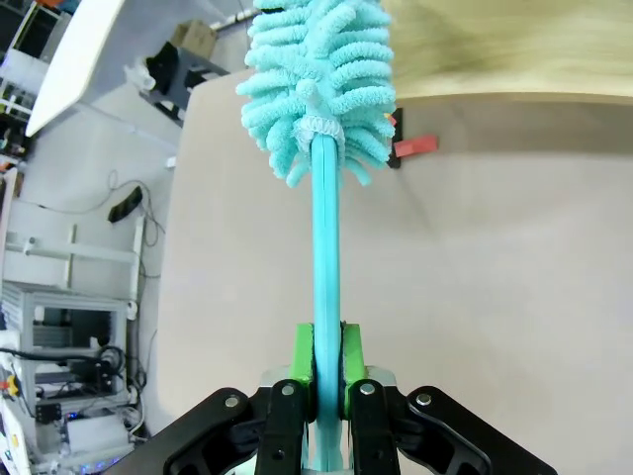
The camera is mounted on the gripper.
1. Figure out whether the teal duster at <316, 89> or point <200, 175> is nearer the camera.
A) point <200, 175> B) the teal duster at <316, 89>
B
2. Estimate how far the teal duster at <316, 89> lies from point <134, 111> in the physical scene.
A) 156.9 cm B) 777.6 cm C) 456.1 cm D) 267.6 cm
D
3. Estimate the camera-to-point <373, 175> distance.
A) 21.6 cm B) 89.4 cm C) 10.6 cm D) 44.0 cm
D
